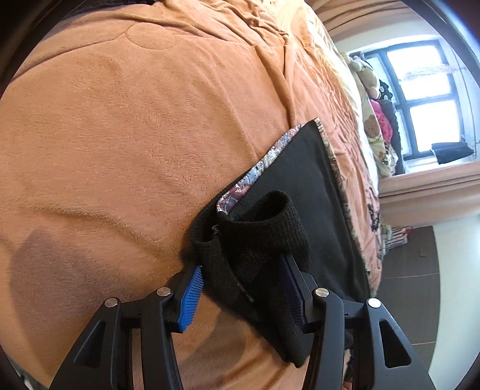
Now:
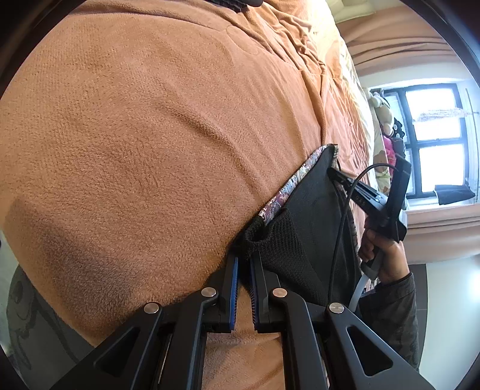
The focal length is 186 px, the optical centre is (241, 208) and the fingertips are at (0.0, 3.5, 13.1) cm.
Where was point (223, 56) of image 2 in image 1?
[107, 75]
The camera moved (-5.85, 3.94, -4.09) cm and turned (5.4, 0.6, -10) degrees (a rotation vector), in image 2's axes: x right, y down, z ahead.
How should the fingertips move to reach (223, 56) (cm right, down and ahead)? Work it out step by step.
In image 1: (107, 75)
Lens distortion: too large to triangulate
Estimated depth ≈ 12.5 cm
Right of the camera ≈ -1.7 cm
Down from the camera ≈ -13.6 cm
From the fingertips = (right, down, depth) - fingertips = (-1.7, -13.6, 12.5) - (0.0, 3.5, 13.1) = (-1.7, -17.1, -0.6) cm
Is that point where the fingertips would close? no
